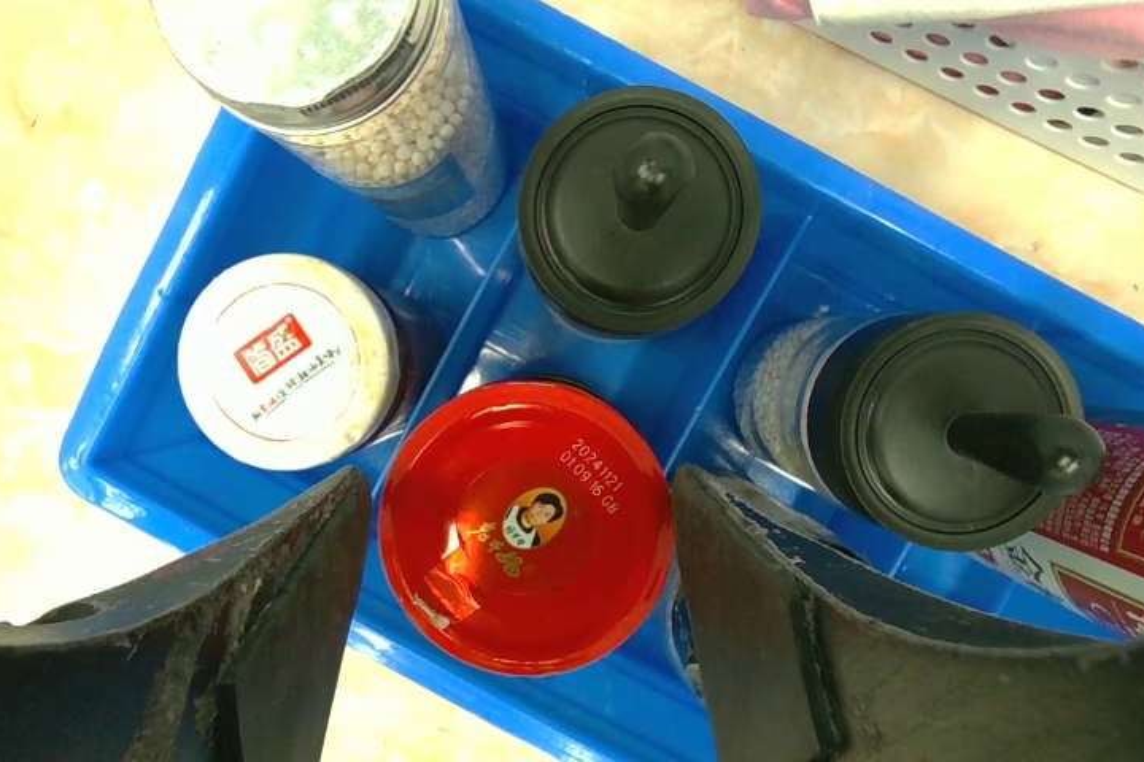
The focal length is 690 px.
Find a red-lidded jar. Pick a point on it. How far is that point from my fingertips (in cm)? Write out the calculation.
Where the fingertips would meet: pixel (520, 480), depth ≈ 14.9 cm
Red-lidded jar: pixel (526, 524), depth ≈ 14.9 cm
Ahead = object depth − fingertip depth = 14.9 − 14.9 = 0.0 cm
Right of the fingertips ≈ 0.1 cm
Down from the fingertips ≈ 1.0 cm
Total distance = √(ahead² + right² + down²) = √(0.0² + 0.1² + 1.0²) = 1.0 cm
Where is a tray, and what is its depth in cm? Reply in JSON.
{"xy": [858, 253], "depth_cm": 23.0}
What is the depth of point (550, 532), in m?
0.148
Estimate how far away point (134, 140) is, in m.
0.292
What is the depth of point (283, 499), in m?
0.259
